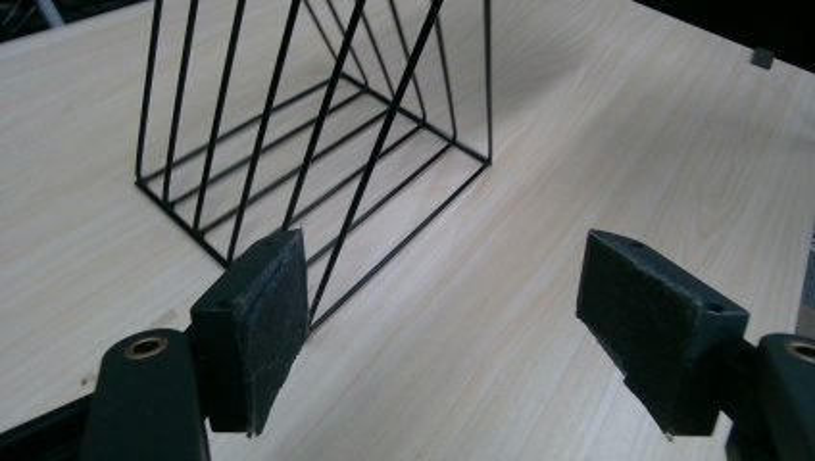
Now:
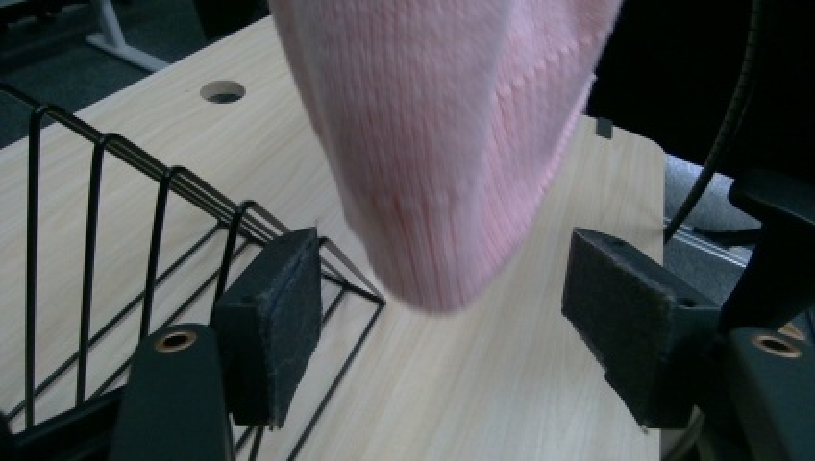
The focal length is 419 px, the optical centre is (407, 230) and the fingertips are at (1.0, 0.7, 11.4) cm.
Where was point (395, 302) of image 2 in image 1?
[502, 163]
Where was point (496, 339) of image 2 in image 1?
[606, 216]
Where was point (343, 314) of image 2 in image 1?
[445, 165]
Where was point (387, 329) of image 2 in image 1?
[490, 185]
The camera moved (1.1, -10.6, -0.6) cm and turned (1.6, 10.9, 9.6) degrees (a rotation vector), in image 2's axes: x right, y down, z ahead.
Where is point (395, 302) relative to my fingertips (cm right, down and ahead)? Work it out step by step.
Match in image 1: (502, 163)
Lens distortion: small
Without the rotation = (502, 163) rotated by (-1.6, -10.9, -9.6) degrees = (410, 168)
Disparity in y = 168 − 302 = -134 px
Pixels from centre = 168 − 230 = -62 px
Depth = (focal length × move down − pixels from centre × move ahead) ÷ disparity = (419 × (-10.6) − (-62) × (-0.6)) ÷ (-134) = (-4441.4 − 37.2) ÷ (-134) = -4478.6 ÷ (-134) = 33.4 cm
Right of the camera = (x − centre x) × depth ÷ focal length = (395 − 407) × 33.4 ÷ 419 = -1.0 cm
Down from the camera = (y − centre y) × depth ÷ focal length = (302 − 230) × 33.4 ÷ 419 = 5.7 cm
From the fingertips = (right, down, depth) − fingertips = (-1.0, 5.7, 33.4) − (1.0, 0.7, 11.4) = (-2.0, 5.0, 22.0) cm
Between the fingers? no
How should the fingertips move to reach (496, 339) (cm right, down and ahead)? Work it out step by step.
Match in image 1: (606, 216)
Lens distortion: small
Without the rotation = (606, 216) rotated by (-1.6, -10.9, -9.6) degrees = (512, 204)
Disparity in y = 204 − 339 = -135 px
Pixels from centre = 204 − 230 = -26 px
Depth = (focal length × move down − pixels from centre × move ahead) ÷ disparity = (419 × (-10.6) − (-26) × (-0.6)) ÷ (-135) = (-4441.4 − 15.6) ÷ (-135) = -4457 ÷ (-135) = 33.0 cm
Right of the camera = (x − centre x) × depth ÷ focal length = (496 − 407) × 33.0 ÷ 419 = 7.0 cm
Down from the camera = (y − centre y) × depth ÷ focal length = (339 − 230) × 33.0 ÷ 419 = 8.6 cm
From the fingertips = (right, down, depth) − fingertips = (7.0, 8.6, 33.0) − (1.0, 0.7, 11.4) = (6.0, 7.9, 21.6) cm
Between the fingers? no
